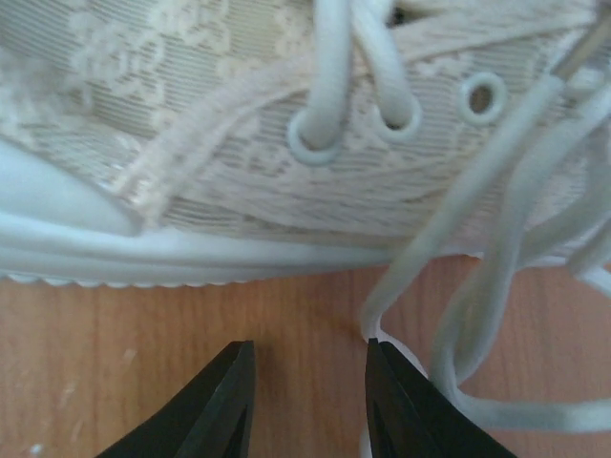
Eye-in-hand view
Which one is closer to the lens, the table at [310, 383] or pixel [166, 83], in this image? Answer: Pixel [166, 83].
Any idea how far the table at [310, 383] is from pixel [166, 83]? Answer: 9.0 cm.
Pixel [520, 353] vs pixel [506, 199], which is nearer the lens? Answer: Pixel [506, 199].
